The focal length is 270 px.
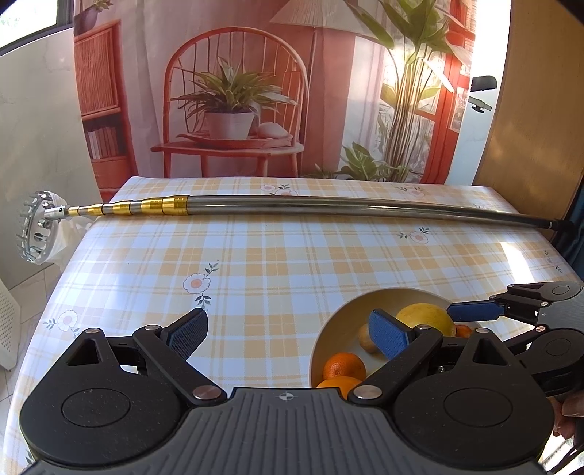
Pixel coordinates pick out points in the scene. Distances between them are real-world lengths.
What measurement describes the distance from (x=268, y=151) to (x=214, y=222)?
45.8cm

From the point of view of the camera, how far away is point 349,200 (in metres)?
0.400

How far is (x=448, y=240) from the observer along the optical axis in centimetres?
38.2

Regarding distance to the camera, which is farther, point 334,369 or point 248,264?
point 248,264

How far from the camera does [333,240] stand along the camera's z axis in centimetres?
36.6

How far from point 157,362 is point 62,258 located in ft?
1.843

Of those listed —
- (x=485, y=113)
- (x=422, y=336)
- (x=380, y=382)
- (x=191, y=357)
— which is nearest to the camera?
(x=380, y=382)

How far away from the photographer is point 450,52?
0.529 m

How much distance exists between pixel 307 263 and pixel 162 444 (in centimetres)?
29.2

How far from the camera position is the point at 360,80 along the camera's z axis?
0.627 meters

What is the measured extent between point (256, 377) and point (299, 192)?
0.327 m

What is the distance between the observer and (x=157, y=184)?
477mm

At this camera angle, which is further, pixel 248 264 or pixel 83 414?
pixel 248 264

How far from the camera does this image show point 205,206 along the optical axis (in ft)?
1.258

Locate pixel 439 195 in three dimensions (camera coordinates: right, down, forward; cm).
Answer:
(32.3, -10.7, 50.7)

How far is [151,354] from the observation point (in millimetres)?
74

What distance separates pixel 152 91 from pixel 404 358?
842 millimetres

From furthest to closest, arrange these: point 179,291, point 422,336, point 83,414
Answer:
point 179,291, point 422,336, point 83,414

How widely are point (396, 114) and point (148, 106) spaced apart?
28.49 inches

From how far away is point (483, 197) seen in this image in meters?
0.526

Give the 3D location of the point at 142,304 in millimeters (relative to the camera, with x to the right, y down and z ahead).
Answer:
(-156, 62, 262)

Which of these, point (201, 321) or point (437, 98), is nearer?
point (201, 321)

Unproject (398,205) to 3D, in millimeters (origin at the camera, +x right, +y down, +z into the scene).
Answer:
(176, -64, 404)
